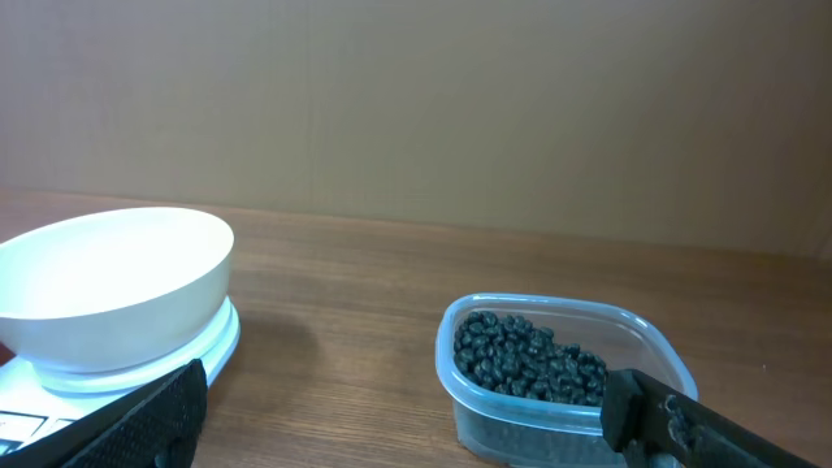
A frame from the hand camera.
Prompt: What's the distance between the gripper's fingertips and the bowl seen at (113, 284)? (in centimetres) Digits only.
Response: 37.4

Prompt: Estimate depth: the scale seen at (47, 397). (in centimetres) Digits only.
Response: 28.3

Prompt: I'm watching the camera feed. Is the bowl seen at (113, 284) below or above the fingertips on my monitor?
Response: above

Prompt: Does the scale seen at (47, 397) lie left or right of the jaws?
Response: left

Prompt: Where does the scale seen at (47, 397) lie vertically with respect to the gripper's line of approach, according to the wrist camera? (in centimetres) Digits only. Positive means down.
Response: 14.8

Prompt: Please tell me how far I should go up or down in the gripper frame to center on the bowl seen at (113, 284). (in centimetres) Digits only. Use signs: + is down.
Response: 12.1

